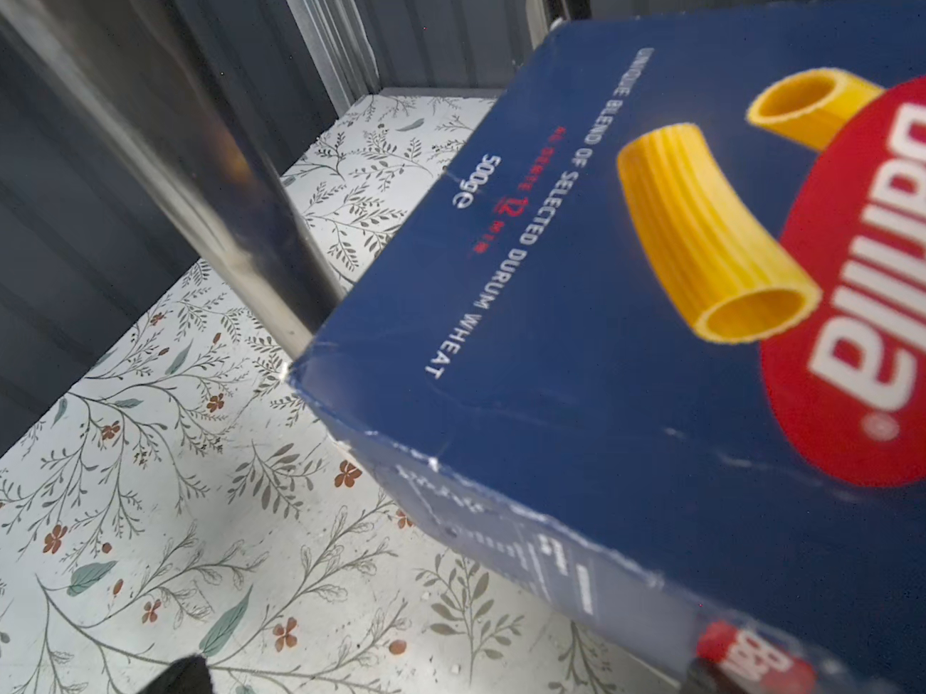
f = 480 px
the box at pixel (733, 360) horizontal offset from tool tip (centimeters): 5.1 right
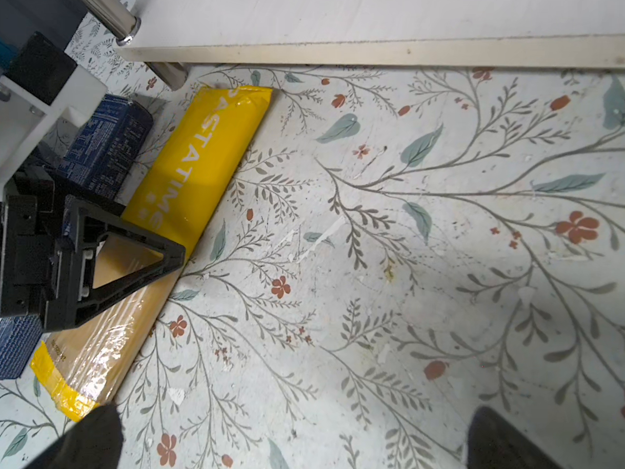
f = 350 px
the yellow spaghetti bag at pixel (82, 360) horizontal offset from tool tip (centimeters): 16.2 left
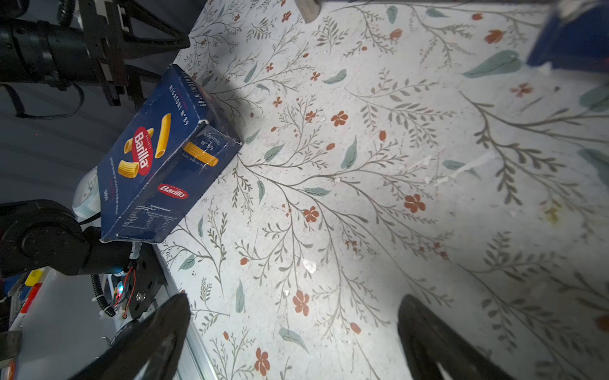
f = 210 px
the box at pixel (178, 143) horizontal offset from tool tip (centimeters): 12.8 left
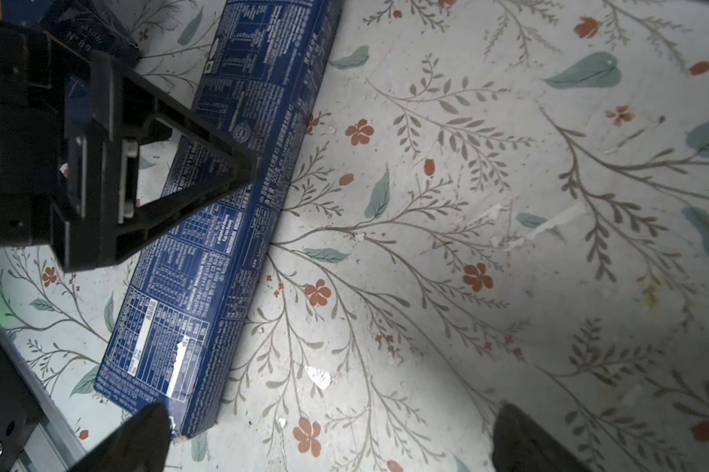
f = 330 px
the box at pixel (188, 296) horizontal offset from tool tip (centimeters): 8.2 left
